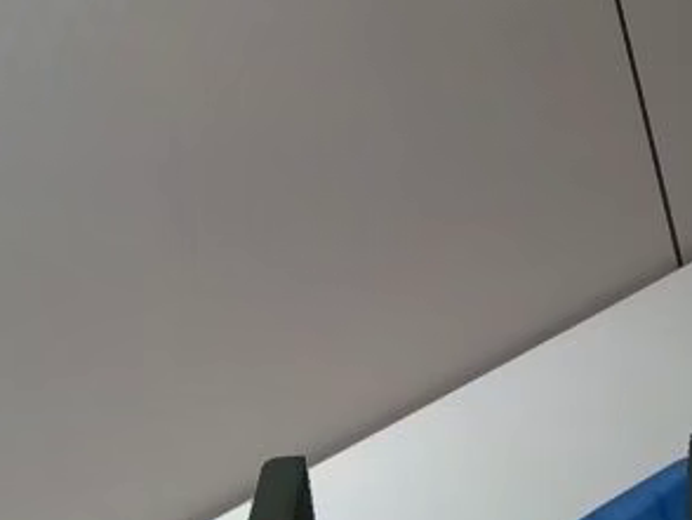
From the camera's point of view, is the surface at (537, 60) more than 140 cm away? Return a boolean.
false
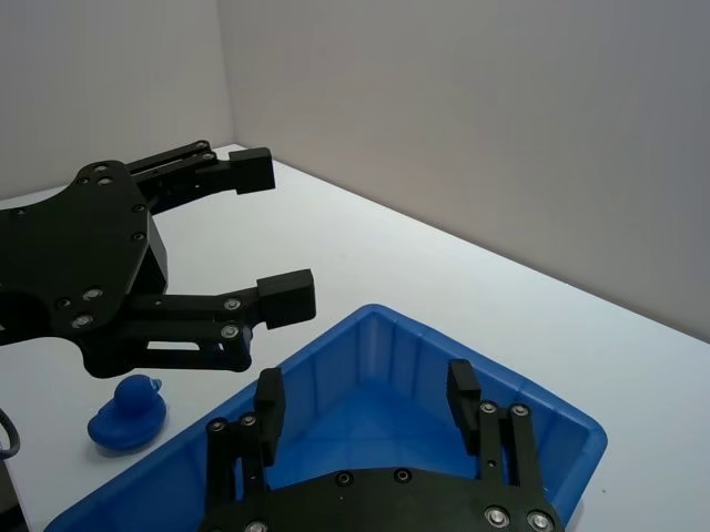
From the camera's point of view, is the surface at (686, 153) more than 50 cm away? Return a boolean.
false
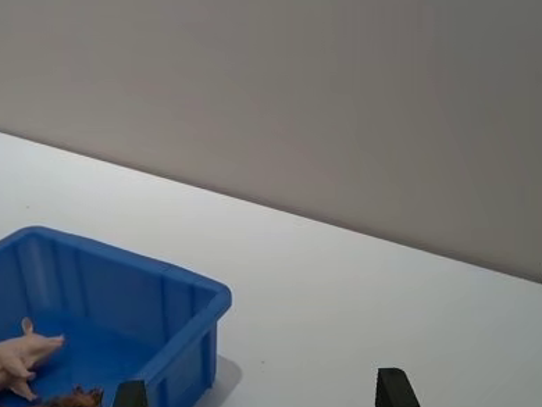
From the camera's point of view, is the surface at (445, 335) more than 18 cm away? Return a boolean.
true
